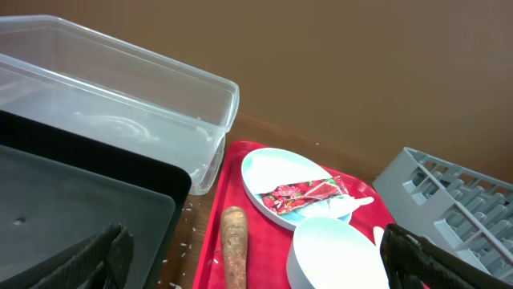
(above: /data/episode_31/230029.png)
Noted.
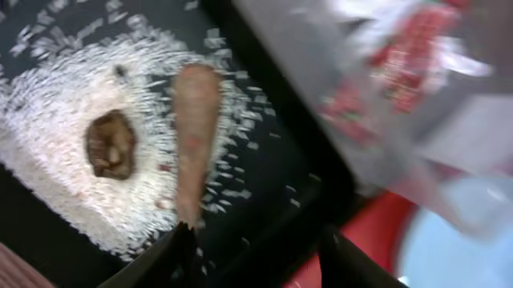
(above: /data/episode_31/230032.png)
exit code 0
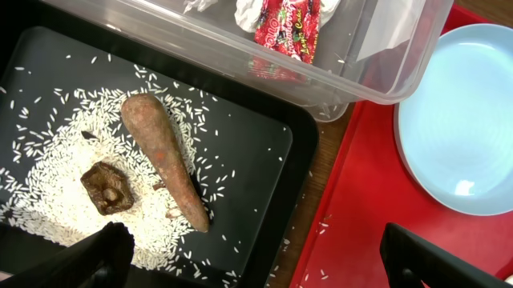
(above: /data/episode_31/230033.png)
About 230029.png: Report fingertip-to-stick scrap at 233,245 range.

18.4 cm.

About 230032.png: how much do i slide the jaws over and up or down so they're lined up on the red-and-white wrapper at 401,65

Right: 11.4 cm, up: 3.9 cm.

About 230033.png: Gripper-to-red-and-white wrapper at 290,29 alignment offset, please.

Right: 2.8 cm, up: 6.4 cm.

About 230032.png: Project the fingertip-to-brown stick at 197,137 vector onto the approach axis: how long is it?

8.4 cm.

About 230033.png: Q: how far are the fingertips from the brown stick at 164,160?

13.1 cm.

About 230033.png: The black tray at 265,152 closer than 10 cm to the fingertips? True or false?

False.

